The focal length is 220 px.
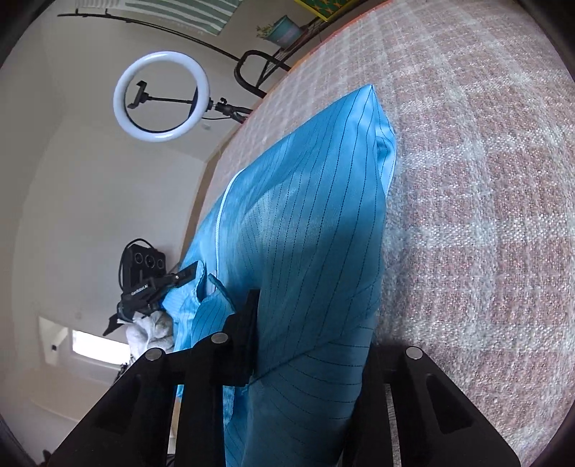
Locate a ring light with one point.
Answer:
(161,96)

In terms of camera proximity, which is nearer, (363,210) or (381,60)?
(363,210)

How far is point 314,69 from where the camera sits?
21.5cm

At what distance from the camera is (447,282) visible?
6.6 cm

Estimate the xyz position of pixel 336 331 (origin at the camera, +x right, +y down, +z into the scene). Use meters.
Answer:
(0.016, 0.029, 0.063)

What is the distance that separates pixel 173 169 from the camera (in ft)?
7.50

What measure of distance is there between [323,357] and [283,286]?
3.1 centimetres

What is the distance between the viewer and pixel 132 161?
2004 millimetres

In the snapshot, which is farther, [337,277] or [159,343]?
[159,343]

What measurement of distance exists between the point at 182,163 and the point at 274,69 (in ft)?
6.49

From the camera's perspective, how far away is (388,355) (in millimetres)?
68

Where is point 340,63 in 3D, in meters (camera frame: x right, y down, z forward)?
(0.058, -0.179, 0.169)

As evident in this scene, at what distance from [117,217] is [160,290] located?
233.5 cm

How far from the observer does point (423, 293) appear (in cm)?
7.5

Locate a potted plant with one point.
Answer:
[283,28]

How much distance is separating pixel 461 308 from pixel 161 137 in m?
0.65

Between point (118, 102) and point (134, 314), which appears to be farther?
point (118, 102)

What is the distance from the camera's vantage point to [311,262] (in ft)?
0.25

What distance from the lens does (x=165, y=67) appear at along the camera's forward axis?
1076 mm
